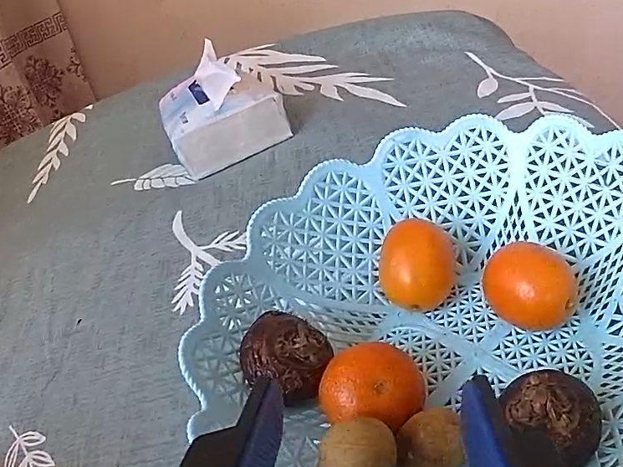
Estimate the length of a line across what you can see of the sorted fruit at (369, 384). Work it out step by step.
Actual size ≈ 3.9 cm
Opposite edges: (321, 379), (427, 390)
Size in pixels = √((427 - 321)² + (390 - 379)²) = 107 px
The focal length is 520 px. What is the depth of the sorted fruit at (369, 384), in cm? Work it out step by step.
Depth = focal length × actual size / size in pixels = 520 × 3.9 / 107 = 19.0 cm
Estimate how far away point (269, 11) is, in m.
1.07
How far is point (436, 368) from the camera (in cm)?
21.2
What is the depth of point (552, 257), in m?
0.20
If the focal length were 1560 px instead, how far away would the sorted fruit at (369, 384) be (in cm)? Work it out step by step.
Depth = focal length × actual size / size in pixels = 1560 × 3.9 / 107 = 56.9 cm
